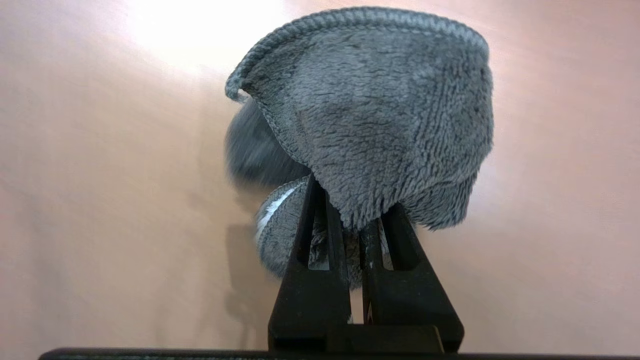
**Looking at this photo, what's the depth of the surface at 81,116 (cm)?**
22.3

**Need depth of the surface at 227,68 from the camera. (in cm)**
21.9

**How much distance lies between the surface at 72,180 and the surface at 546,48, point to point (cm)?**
34.8

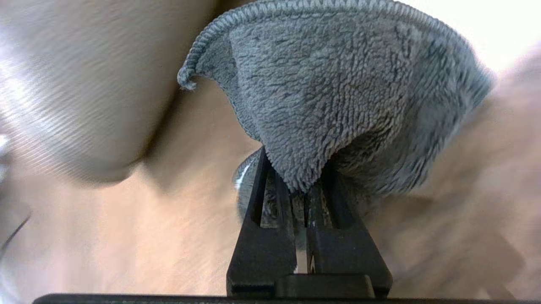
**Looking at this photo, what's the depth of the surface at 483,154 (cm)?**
13.8

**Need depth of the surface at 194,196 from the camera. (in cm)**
28.8

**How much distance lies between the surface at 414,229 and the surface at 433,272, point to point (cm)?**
2.8

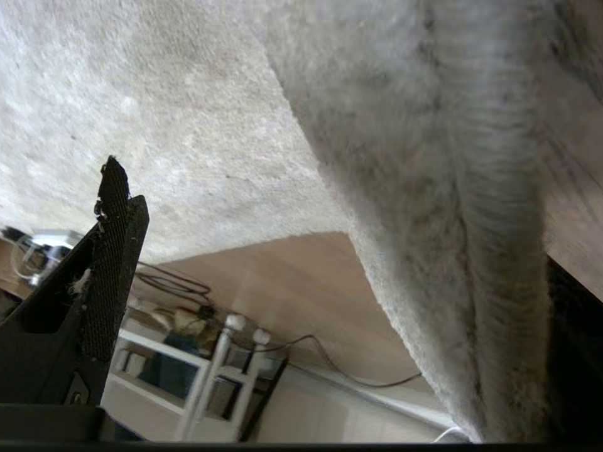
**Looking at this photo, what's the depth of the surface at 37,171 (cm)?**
55.8

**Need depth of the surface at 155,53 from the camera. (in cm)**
27.6

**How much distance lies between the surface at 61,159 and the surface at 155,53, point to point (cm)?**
29.0

